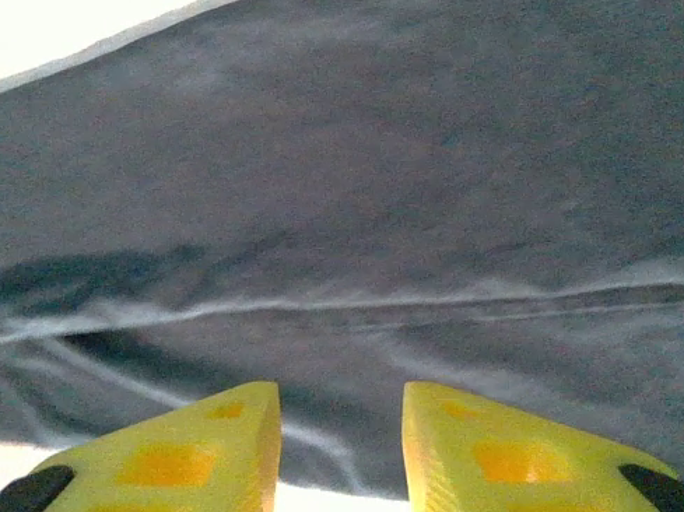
Q1. Tell me the along-axis distance from the gripper's tips to the grey t-shirt seen at (372,186).
a. 6.7 cm
b. 24.6 cm
c. 47.2 cm
d. 12.9 cm
A1. d

Q2. What's the left-right separation from the fingertips to the grey t-shirt seen at (372,186)?
A2. Right: 1.4 cm

